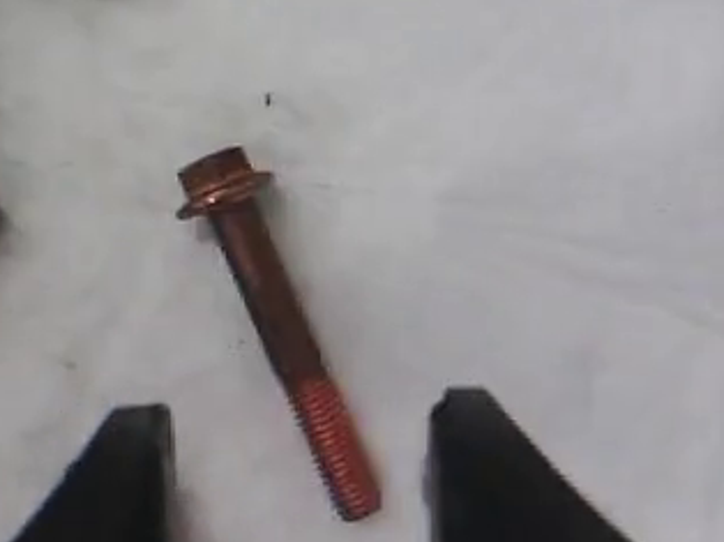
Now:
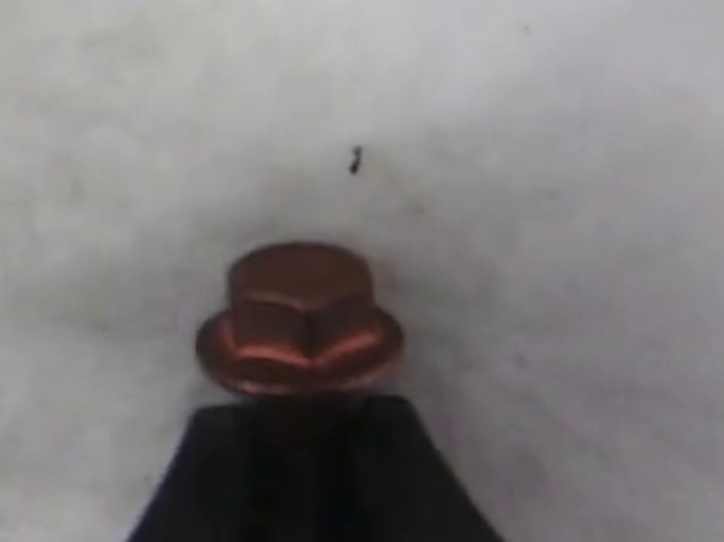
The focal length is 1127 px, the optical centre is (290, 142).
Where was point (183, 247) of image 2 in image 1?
[184, 158]
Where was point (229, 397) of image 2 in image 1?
[215, 236]
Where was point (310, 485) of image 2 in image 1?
[256, 250]
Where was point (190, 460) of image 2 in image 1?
on the gripper
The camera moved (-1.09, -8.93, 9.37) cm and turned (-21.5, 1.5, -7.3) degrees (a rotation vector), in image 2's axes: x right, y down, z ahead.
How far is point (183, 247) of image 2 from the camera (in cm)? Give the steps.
Match in image 1: (184, 158)
Lens distortion: small
Corrected for the turn = (184, 158) rotated by (21.5, -1.5, 7.3) degrees = (173, -300)
Parallax in y = -300 - 247 = -547 px
Pixels from centre = -300 - 142 = -442 px
Depth = (focal length × move down - pixels from centre × move ahead) / parallax = (1127 × (-8.93) - (-442) × 9.37) / (-547) = (-10064.11 - (-4141.54)) / (-547) = -5922.57 / (-547) = 10.8 cm
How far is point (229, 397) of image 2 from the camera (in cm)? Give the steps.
Match in image 1: (215, 236)
Lens distortion: small
Corrected for the turn = (215, 236) rotated by (21.5, -1.5, 7.3) degrees = (197, -209)
Parallax in y = -209 - 397 = -606 px
Pixels from centre = -209 - 142 = -351 px
Depth = (focal length × move down - pixels from centre × move ahead) / parallax = (1127 × (-8.93) - (-351) × 9.37) / (-606) = (-10064.11 - (-3288.87)) / (-606) = -6775.24 / (-606) = 11.2 cm
